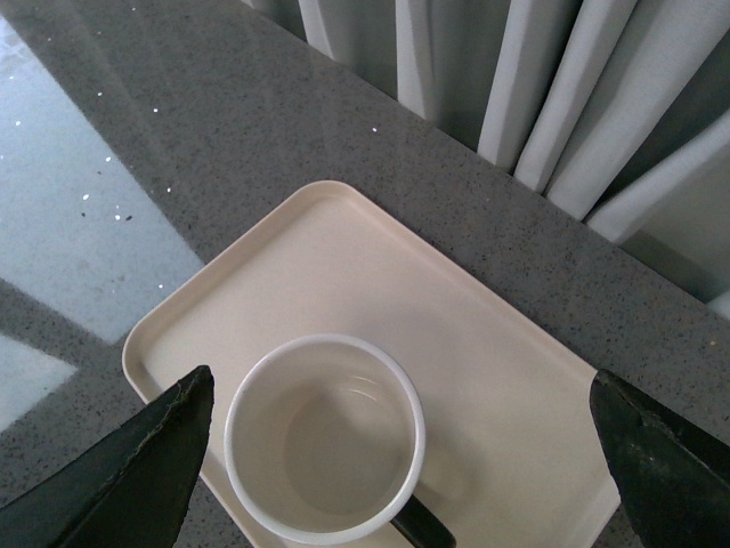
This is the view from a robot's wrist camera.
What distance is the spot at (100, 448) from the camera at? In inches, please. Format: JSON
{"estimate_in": 2.9}
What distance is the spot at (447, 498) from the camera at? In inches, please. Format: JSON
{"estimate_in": 10.8}
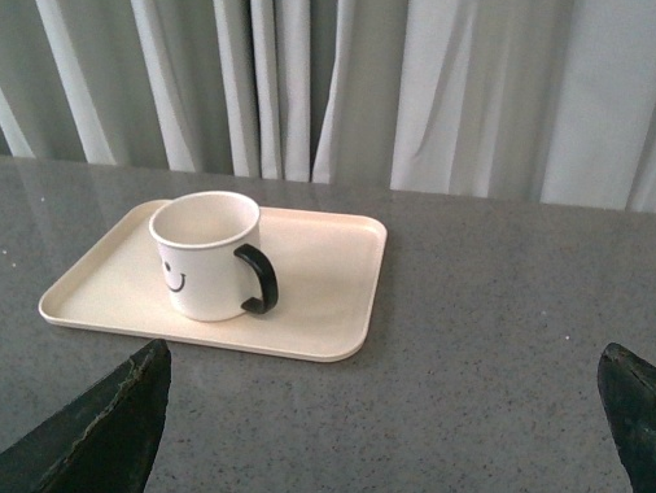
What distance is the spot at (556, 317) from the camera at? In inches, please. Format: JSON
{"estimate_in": 18.3}
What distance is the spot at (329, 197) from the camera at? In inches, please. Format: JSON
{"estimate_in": 26.5}
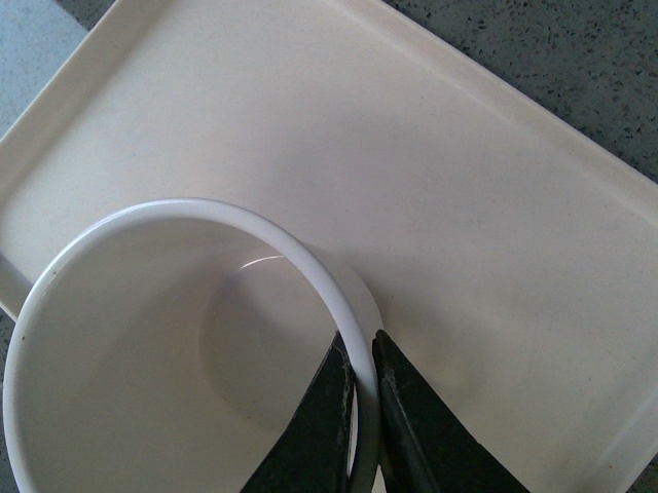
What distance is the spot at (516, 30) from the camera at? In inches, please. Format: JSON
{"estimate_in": 7.5}
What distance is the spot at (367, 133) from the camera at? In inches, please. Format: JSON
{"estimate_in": 7.5}
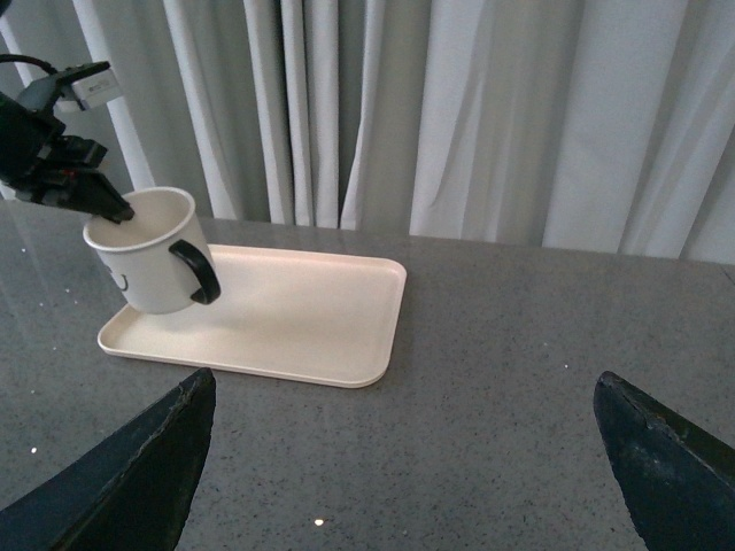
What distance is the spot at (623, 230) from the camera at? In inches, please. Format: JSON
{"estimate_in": 23.6}
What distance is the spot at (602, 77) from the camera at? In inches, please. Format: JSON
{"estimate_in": 19.9}
